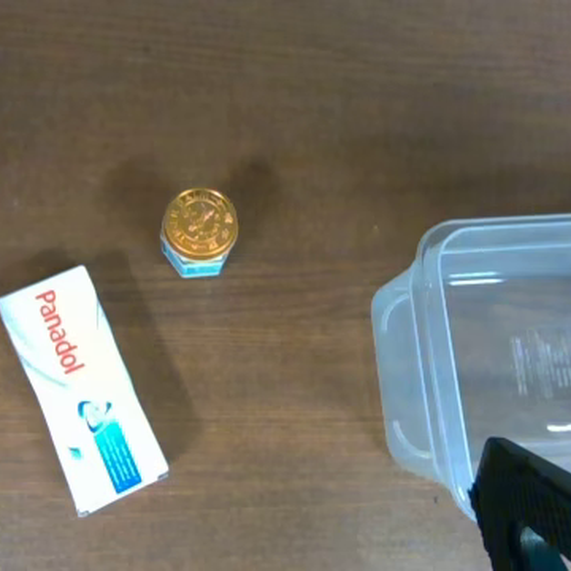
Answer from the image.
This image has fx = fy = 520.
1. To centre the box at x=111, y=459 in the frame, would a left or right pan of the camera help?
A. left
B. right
A.
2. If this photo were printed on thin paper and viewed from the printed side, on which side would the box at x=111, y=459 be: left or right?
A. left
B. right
A.
